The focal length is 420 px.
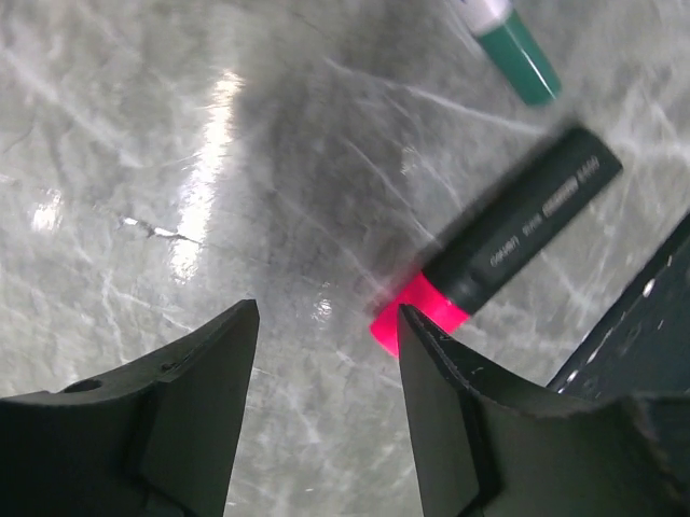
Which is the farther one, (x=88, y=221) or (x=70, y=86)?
(x=88, y=221)

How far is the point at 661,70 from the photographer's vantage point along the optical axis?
138 mm

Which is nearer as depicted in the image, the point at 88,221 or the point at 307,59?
the point at 307,59

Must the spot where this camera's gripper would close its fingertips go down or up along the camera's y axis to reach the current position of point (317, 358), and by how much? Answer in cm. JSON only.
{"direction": "down", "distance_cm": 2.5}

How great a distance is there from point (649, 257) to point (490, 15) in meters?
0.119

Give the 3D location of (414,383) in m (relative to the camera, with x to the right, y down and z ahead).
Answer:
(0.020, 0.034, 0.117)

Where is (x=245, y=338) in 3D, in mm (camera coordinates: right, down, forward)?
(-31, 24, 133)

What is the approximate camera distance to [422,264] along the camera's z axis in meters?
0.167

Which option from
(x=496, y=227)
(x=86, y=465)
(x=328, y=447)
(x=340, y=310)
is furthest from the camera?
(x=328, y=447)

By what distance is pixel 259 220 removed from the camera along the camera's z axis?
156mm

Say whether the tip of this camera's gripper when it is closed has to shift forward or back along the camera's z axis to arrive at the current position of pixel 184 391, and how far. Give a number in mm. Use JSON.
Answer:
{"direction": "back", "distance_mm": 65}

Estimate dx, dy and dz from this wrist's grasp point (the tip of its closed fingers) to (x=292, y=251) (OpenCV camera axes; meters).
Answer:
(-0.014, -0.021, 0.013)

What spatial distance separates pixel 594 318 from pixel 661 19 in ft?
0.374

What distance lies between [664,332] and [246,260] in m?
0.186

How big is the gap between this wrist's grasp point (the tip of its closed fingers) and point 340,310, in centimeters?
2.7

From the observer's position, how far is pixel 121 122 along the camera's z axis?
13.8 cm

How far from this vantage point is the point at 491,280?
0.509ft

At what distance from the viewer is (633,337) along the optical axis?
188 millimetres

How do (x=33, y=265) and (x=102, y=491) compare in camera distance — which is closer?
(x=102, y=491)

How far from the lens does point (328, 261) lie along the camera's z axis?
0.542ft

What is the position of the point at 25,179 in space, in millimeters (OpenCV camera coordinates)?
(-111, -29, 145)

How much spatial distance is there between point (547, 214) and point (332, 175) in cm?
7.7

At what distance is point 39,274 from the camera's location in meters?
0.162

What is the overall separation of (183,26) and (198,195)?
0.176 feet

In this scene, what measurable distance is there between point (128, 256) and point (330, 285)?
0.257 ft

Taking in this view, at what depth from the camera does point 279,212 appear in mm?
155

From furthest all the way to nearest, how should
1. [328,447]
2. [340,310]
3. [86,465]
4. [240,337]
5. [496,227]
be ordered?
[328,447], [340,310], [496,227], [240,337], [86,465]
